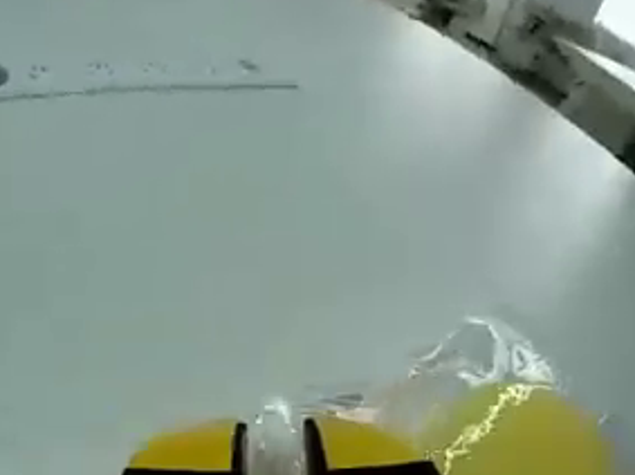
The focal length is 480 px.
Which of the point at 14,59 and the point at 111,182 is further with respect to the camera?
the point at 14,59

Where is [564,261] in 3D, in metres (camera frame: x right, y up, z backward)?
(0.178, -0.020, -0.308)

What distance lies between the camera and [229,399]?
160mm

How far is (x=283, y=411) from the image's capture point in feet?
0.536

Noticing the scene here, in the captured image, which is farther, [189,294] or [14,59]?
[14,59]

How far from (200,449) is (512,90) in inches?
26.50

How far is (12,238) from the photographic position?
6.83 inches

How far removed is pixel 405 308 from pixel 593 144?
52.2cm

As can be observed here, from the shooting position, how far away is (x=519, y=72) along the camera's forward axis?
4.082m

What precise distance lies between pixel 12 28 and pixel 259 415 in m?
0.375

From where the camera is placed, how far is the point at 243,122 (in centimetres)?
30.7

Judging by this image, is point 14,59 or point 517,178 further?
point 517,178

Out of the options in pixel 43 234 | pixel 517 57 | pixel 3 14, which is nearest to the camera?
pixel 43 234

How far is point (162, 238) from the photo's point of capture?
207 mm

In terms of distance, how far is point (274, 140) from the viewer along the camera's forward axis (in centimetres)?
30.2

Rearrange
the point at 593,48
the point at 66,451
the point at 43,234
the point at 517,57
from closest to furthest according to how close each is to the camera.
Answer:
the point at 66,451 < the point at 43,234 < the point at 593,48 < the point at 517,57

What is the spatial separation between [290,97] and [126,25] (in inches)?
6.88

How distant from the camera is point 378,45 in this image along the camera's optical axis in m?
0.555

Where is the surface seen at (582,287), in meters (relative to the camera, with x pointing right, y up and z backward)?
(0.183, -0.038, -0.290)

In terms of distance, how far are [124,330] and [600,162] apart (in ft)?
1.891

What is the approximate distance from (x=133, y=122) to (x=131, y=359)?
0.165 meters

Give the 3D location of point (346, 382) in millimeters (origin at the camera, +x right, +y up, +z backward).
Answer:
(12, -57, -182)

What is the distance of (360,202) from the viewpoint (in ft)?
0.914
